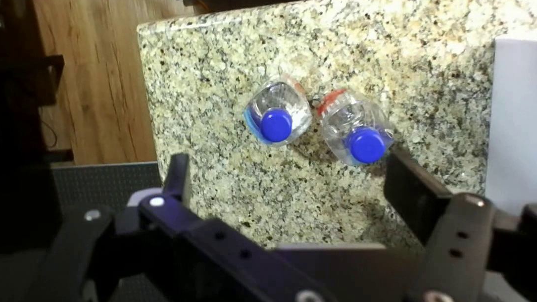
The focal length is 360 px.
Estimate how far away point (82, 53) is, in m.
1.44
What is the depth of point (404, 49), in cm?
46.5
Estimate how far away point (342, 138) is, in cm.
36.4
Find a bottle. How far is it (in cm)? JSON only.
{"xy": [357, 128], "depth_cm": 34.5}
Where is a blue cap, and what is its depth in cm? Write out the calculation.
Pixel: (276, 124)
Edge pixels: (275, 108), (275, 142)
Size in the image = 142 − 108 = 34 px
Physical size ≈ 3.1 cm
Depth = focal length × physical size ÷ size in the image = 360 × 3.1 ÷ 34 = 32.8 cm
